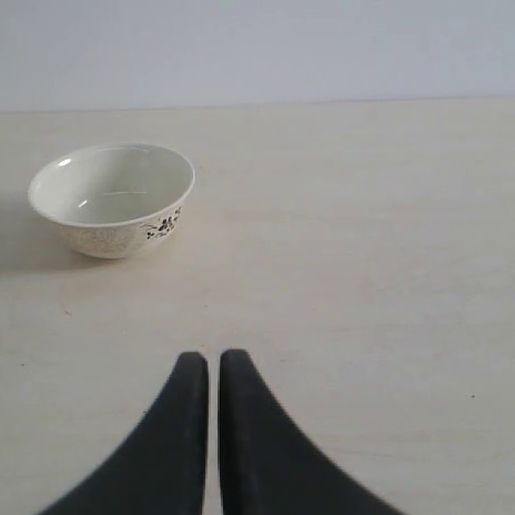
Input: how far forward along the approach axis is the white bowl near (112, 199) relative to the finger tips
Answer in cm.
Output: roughly 36 centimeters
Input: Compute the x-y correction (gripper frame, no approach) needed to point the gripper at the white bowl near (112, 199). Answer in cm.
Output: 8 centimeters left, 6 centimeters down
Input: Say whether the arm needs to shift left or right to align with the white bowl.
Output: left
